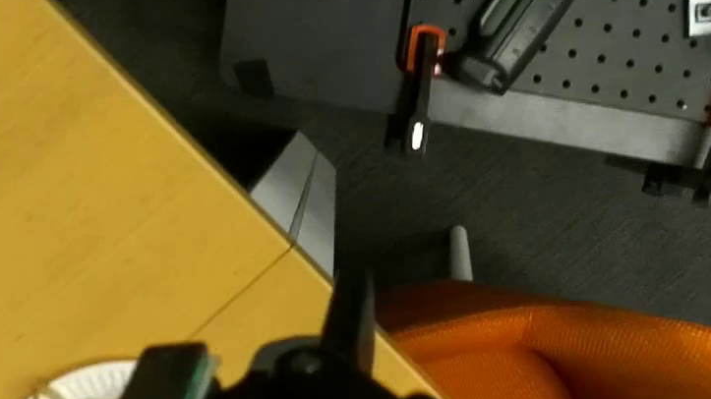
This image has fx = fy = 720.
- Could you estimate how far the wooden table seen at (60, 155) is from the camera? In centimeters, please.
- 61.4 centimeters
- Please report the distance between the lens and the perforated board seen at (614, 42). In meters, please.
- 0.586 meters
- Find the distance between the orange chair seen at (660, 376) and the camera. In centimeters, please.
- 66.0 centimeters
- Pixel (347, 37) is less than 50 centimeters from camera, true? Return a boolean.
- false
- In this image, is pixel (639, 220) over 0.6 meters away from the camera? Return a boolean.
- true
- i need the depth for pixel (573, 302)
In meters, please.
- 0.765 meters
